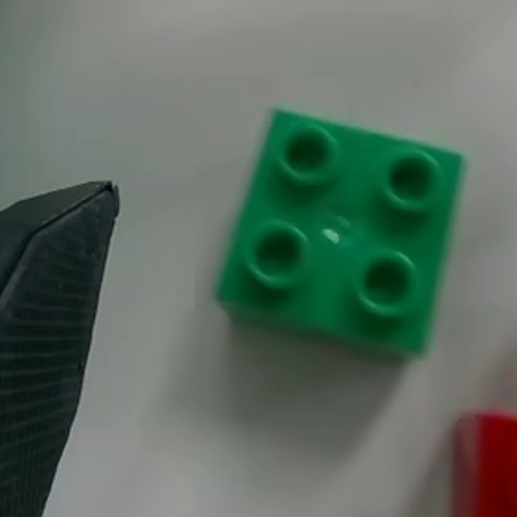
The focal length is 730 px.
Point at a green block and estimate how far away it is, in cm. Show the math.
Pixel: (341, 231)
Edges: (317, 335), (365, 130)
Apparent span = sqrt((365 - 317)^2 + (335 - 130)^2) = 211 px
Physical span ≈ 3.3 cm
Depth = focal length * physical span / apparent span = 730 * 3.3 / 211 = 11.4 cm
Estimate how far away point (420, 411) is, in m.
0.114
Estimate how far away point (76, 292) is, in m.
0.084
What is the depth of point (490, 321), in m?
0.116
